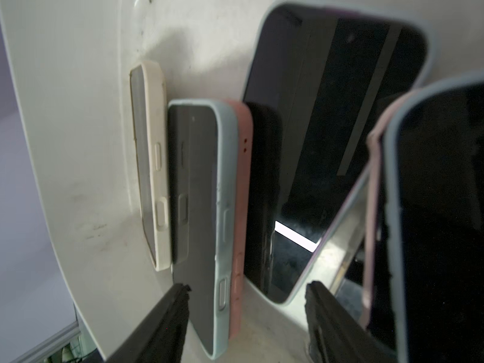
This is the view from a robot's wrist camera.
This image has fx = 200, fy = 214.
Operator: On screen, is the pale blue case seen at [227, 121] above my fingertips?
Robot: yes
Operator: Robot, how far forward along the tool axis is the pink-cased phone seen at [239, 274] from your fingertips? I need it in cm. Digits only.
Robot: 1.7
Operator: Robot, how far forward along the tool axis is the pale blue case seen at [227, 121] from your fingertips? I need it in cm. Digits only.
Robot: 2.8
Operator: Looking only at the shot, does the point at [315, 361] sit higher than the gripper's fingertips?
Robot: no
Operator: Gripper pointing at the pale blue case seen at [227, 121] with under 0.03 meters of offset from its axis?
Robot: no
